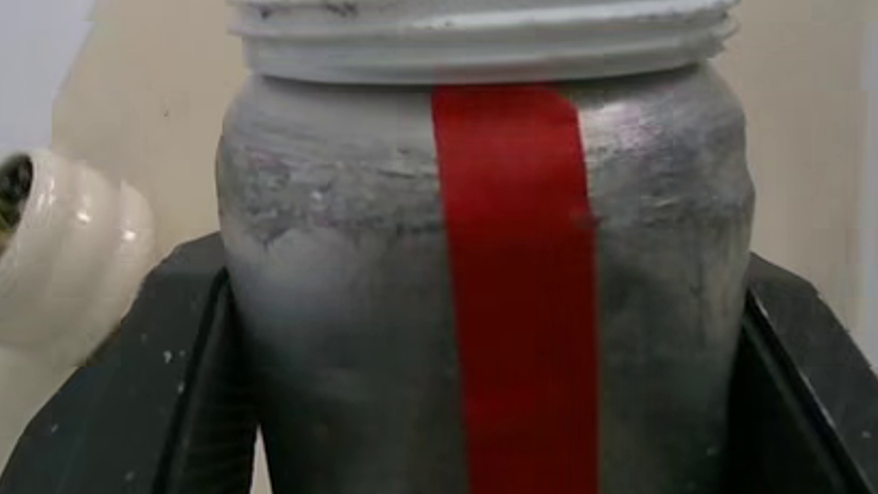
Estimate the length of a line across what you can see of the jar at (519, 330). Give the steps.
True span ≈ 4.1 cm
Opposite edges: (244, 330), (736, 330)
Span in the image = 736 − 244 = 492 px
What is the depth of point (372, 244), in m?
0.062
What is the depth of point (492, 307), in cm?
6.1
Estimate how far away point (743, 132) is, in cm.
7.0
